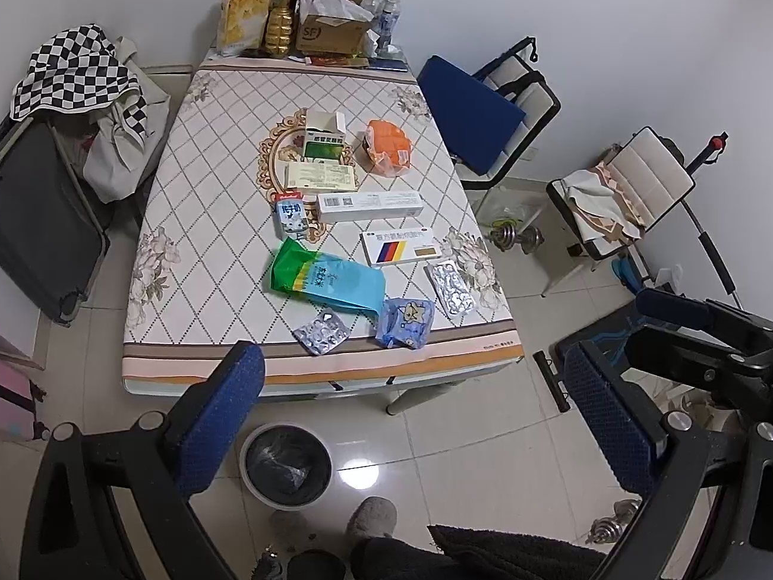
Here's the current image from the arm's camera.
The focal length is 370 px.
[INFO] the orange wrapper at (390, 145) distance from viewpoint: 0.848 m
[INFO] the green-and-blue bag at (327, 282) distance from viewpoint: 0.599 m
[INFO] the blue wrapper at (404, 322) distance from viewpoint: 0.623 m
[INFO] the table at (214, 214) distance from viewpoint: 0.624 m
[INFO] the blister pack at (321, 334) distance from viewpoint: 0.564 m
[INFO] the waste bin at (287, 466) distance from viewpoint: 0.951 m
